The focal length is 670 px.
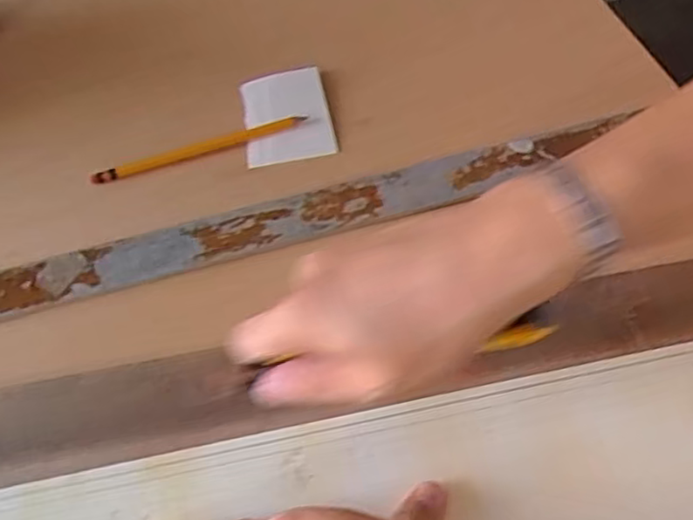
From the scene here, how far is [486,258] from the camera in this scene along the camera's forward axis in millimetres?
258

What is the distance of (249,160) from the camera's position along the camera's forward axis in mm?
484

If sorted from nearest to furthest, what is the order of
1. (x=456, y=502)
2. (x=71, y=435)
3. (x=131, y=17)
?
(x=456, y=502) → (x=71, y=435) → (x=131, y=17)

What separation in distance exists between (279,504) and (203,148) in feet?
0.856

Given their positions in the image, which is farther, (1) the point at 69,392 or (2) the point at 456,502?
(1) the point at 69,392

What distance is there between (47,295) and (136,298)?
0.058 meters

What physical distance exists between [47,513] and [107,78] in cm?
36.2

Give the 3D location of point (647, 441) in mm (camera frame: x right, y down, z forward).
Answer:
(161, 97, 358)

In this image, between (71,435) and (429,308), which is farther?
(71,435)

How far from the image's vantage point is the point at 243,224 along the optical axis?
451 mm

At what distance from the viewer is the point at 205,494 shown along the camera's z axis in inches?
13.87

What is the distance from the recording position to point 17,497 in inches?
13.95

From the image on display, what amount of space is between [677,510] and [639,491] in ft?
0.064

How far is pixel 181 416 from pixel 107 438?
42 millimetres

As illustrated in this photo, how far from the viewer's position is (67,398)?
0.390 meters

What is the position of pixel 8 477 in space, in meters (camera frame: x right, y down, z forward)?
(-0.183, 0.118, 0.362)

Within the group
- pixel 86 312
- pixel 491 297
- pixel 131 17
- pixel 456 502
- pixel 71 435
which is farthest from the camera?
pixel 131 17

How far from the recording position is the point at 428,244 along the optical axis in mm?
270

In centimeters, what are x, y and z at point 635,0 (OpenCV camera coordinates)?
(79.7, -71.5, 184.3)

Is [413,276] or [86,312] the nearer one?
[413,276]

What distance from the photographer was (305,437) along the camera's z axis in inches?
14.37

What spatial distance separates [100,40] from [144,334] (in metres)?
0.302

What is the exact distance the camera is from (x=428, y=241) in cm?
27.0
